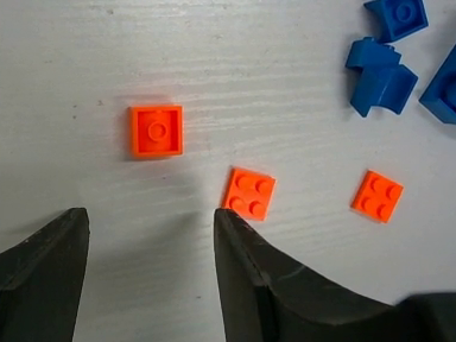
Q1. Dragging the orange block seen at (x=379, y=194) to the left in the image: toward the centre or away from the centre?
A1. toward the centre

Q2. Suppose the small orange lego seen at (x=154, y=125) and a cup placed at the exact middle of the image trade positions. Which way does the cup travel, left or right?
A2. left

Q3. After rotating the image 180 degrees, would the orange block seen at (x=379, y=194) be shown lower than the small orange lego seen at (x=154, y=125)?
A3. no

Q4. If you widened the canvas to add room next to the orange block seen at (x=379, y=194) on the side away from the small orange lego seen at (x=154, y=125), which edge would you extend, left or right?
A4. right

